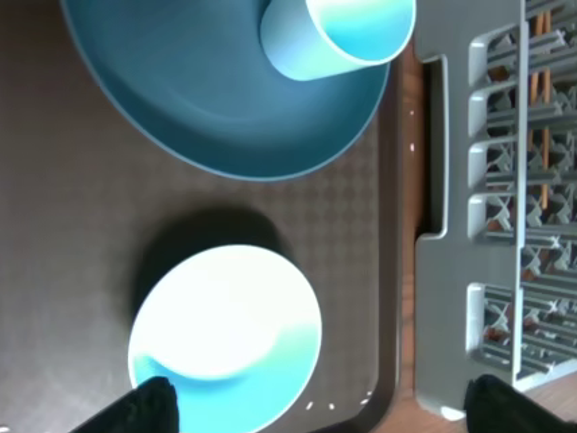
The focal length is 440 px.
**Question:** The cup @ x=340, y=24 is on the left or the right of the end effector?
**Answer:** Right, that's it.

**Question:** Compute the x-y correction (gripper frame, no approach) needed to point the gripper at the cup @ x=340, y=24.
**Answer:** It's 15 mm to the right and 75 mm up in the gripper's frame.

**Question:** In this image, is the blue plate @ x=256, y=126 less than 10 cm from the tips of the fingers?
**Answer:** no

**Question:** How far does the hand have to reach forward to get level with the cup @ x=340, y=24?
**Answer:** 255 mm more.

